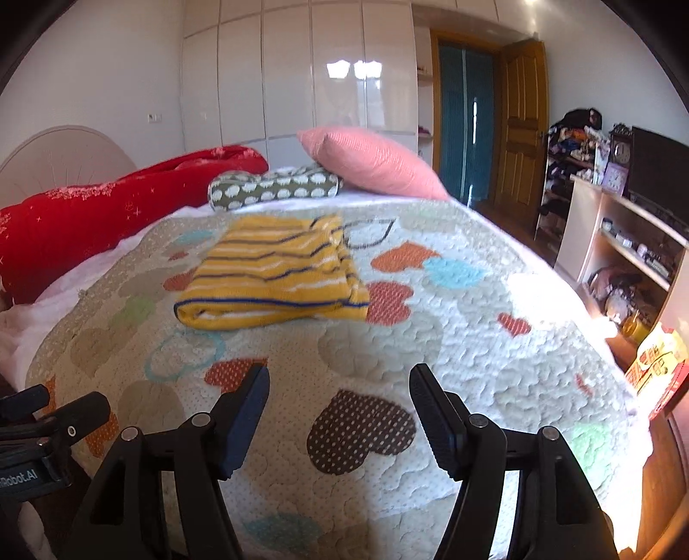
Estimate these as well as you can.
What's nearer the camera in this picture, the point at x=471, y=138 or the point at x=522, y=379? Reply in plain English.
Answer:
the point at x=522, y=379
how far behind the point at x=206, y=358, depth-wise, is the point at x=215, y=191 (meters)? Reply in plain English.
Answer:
Approximately 0.441m.
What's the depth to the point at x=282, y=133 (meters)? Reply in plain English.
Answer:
1.890m from the camera.
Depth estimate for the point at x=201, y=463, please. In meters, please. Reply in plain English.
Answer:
The point at x=201, y=463 sits about 0.053m away.
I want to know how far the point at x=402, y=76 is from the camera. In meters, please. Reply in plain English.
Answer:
1.556m.
